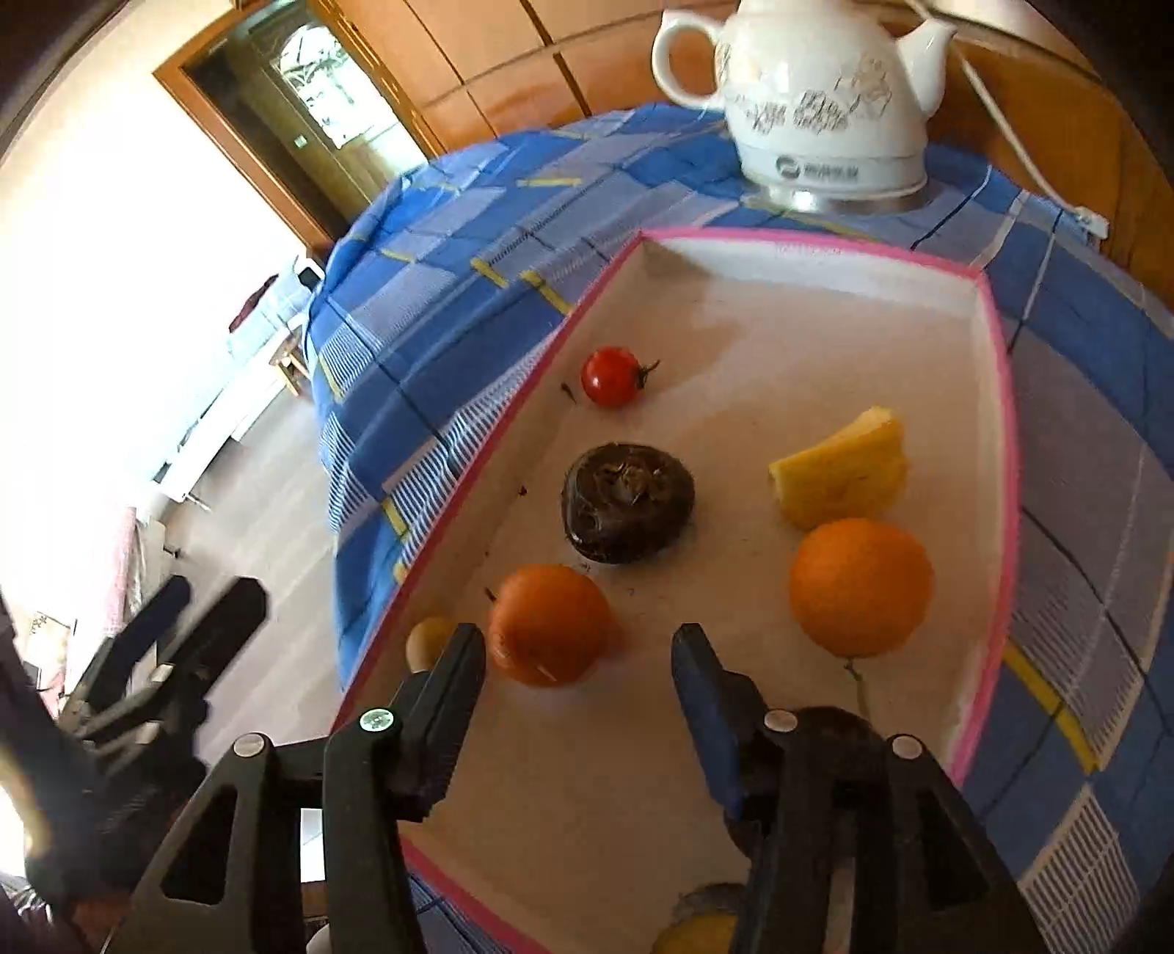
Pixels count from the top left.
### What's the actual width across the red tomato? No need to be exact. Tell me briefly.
0.03 metres wide.

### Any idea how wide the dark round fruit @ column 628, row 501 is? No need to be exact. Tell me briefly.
It measures about 0.04 metres.

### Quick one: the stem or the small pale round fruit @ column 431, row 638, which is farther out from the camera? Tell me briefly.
The small pale round fruit, it's more distant.

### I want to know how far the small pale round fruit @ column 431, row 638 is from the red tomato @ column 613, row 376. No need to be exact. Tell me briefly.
0.12 metres

